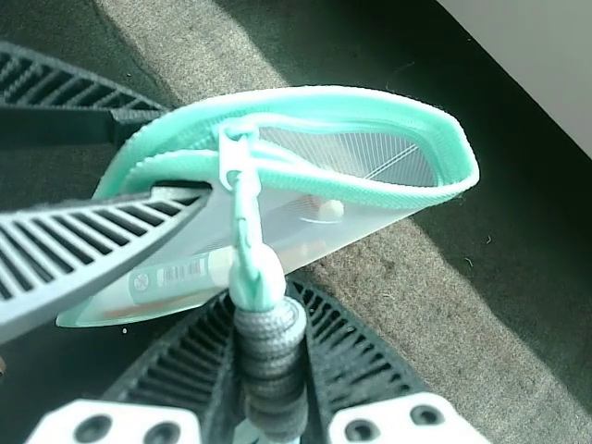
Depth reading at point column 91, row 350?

About 29.7 centimeters.

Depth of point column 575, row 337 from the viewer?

Its depth is about 36.9 centimeters.

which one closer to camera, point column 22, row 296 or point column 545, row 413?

That's point column 22, row 296.

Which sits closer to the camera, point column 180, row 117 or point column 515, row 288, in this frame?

It looks like point column 180, row 117 is nearer.

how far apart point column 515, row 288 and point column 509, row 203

approx 8.3 centimeters

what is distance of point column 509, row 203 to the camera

About 40.6 centimeters from the camera.

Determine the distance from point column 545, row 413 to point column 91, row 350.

The distance is about 35.6 centimeters.

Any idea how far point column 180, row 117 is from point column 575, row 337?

Close to 39.8 centimeters.

